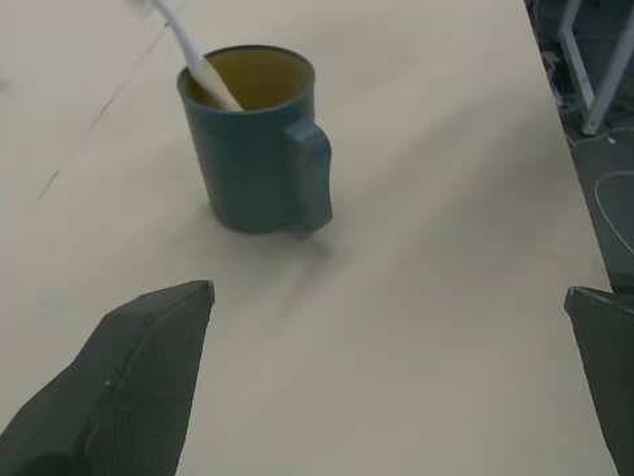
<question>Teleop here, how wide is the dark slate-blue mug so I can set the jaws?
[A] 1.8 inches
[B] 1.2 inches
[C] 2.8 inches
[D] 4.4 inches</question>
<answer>C</answer>
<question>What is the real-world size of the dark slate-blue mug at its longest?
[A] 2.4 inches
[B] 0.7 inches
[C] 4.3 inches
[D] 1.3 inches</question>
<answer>C</answer>
